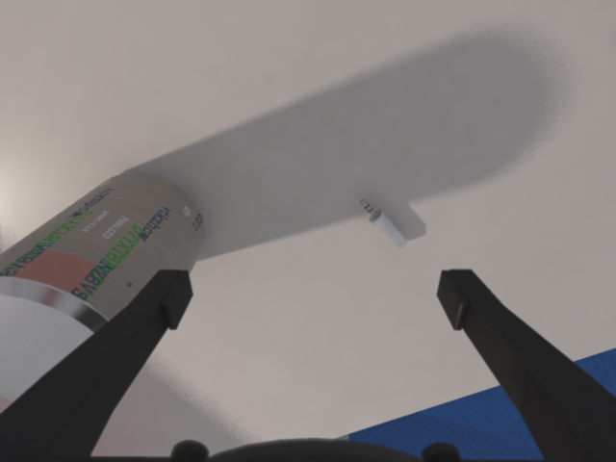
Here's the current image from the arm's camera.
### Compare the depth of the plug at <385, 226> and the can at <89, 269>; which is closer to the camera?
The can.

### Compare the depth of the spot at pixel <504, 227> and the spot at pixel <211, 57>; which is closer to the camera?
The spot at pixel <211, 57>.

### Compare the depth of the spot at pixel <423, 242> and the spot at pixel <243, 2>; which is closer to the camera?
The spot at pixel <243, 2>.

